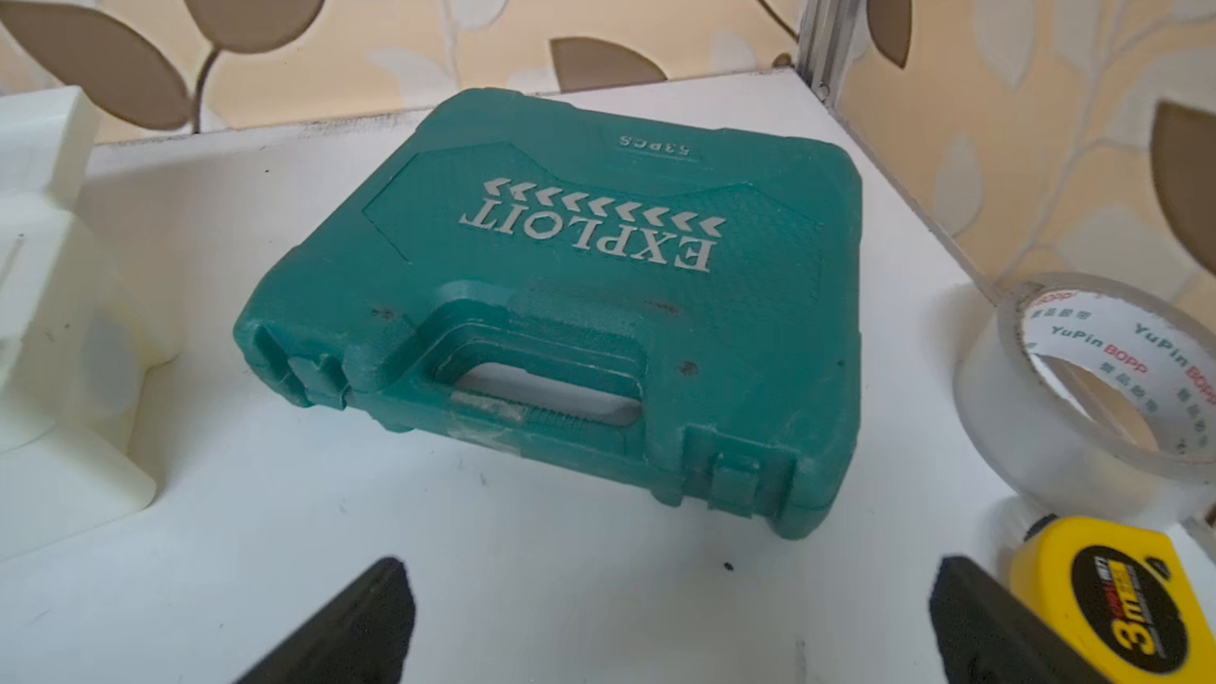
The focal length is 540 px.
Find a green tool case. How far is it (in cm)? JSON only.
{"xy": [620, 255], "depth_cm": 23.7}
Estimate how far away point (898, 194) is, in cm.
39.9
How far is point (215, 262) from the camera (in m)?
0.304
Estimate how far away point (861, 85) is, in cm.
42.2
